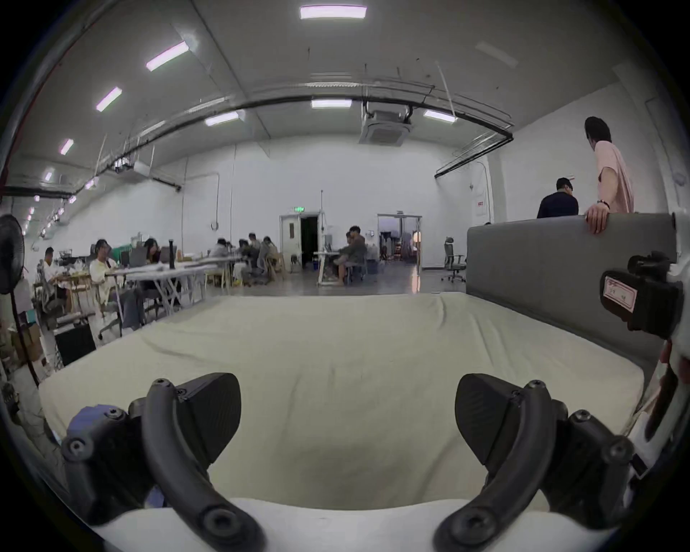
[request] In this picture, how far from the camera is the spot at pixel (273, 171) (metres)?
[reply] 6.598 metres
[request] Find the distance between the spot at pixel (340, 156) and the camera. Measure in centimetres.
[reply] 670.7 centimetres
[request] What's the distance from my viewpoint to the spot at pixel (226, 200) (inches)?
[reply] 258.5 inches
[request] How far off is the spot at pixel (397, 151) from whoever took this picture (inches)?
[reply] 266.7 inches
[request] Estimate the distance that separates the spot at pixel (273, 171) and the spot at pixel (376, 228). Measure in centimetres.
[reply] 436.7 centimetres
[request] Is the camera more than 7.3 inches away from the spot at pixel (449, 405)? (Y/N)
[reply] Y
